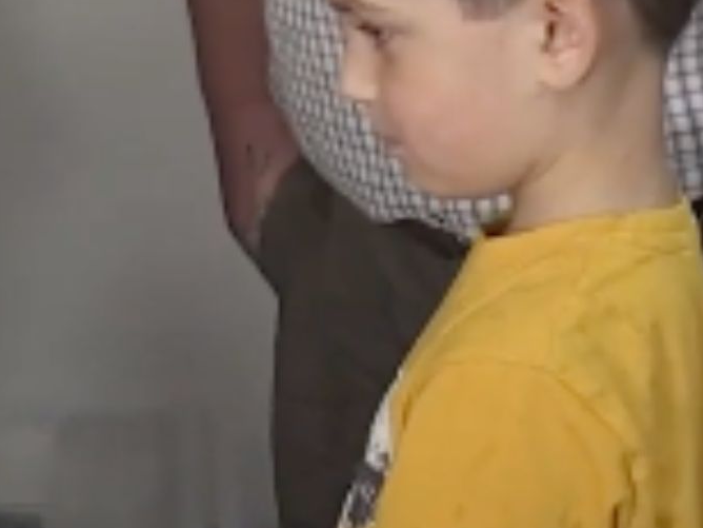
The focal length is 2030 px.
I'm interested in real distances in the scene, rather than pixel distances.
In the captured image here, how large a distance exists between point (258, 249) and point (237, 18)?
176 mm

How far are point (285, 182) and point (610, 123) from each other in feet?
1.83

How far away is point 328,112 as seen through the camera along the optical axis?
1228 mm

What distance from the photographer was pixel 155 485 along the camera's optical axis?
6.62 feet

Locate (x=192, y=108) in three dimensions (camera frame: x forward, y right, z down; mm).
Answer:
(1935, -153, -149)

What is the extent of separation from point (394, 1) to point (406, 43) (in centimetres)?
2

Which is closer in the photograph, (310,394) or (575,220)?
(575,220)

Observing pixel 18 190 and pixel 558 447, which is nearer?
pixel 558 447

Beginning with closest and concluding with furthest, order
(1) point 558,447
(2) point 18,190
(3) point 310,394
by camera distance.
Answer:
(1) point 558,447 < (3) point 310,394 < (2) point 18,190

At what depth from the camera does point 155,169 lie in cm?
195

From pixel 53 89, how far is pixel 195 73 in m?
0.14

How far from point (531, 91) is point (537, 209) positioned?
0.06 metres

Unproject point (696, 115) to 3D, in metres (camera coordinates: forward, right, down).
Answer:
(1.10, 0.19, -0.08)

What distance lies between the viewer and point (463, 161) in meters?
0.88

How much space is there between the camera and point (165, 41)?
191 centimetres

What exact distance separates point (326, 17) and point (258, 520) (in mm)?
846

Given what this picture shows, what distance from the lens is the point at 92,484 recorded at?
202cm

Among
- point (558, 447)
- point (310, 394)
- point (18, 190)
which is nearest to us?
point (558, 447)

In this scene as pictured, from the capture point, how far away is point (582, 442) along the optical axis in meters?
0.83

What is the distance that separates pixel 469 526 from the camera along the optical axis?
2.73 ft

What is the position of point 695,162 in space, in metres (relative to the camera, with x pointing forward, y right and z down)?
(1.12, 0.19, -0.06)

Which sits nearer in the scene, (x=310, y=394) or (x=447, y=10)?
(x=447, y=10)

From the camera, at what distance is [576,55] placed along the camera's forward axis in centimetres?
85
